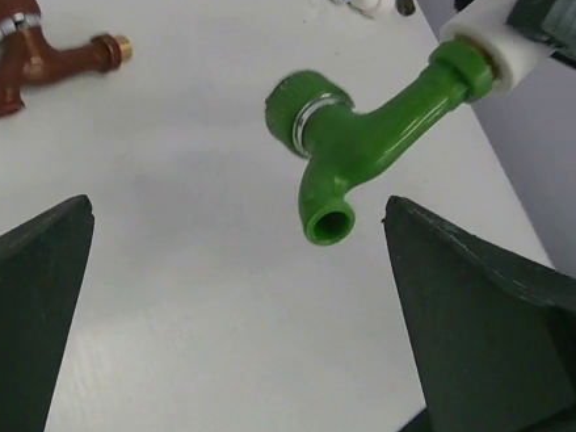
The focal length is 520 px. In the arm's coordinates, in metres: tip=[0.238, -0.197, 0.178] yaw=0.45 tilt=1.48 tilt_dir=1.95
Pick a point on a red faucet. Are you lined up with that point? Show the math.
Red faucet: pixel (5, 8)
Spot straight below the gripper: (30, 323)
Error right in the picture ≈ -0.063 m
Error up in the picture ≈ 0.164 m
Picture right, in the arm's axes = (cos(yaw), sin(yaw)) = (cos(0.45), sin(0.45)) = (0.900, 0.435)
Picture up, in the arm's axes = (-sin(yaw), cos(yaw)) = (-0.435, 0.900)
Move = error right · picture right + error up · picture up = -0.063 · (0.900, 0.435) + 0.164 · (-0.435, 0.900) = (-0.128, 0.120) m
Goal = tip + move = (0.238, -0.197) + (-0.128, 0.120) = (0.110, -0.077) m
Distance to move = √((-0.128)² + 0.120²) = 0.175 m
Lined up (within 0.02 m)? 0.175 ≥ 0.02, so no
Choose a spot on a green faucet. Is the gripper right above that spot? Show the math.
Green faucet: pixel (349, 146)
Spot straight below the gripper: (30, 323)
Error right in the picture ≈ 0.052 m
Error up in the picture ≈ 0.041 m
Picture right, in the arm's axes = (cos(yaw), sin(yaw)) = (cos(0.45), sin(0.45)) = (0.900, 0.435)
Picture up, in the arm's axes = (-sin(yaw), cos(yaw)) = (-0.435, 0.900)
Move = error right · picture right + error up · picture up = 0.052 · (0.900, 0.435) + 0.041 · (-0.435, 0.900) = (0.029, 0.060) m
Goal = tip + move = (0.238, -0.197) + (0.029, 0.060) = (0.267, -0.137) m
Distance to move = √(0.029² + 0.060²) = 0.067 m
Lined up (within 0.02 m)? 0.067 ≥ 0.02, so no
